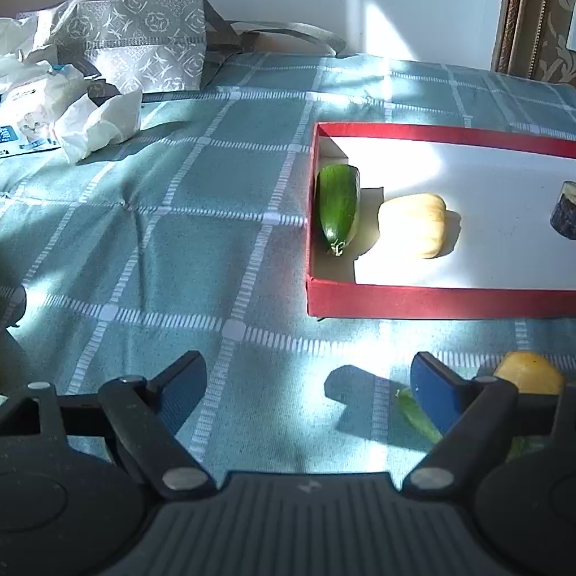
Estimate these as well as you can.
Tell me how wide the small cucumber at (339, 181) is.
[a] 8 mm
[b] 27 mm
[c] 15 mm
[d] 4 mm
b

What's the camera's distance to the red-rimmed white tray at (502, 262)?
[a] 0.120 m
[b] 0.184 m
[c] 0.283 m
c

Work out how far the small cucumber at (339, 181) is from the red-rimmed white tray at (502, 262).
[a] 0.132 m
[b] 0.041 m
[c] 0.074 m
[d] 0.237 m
a

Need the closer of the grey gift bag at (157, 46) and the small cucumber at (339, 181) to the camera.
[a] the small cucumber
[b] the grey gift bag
a

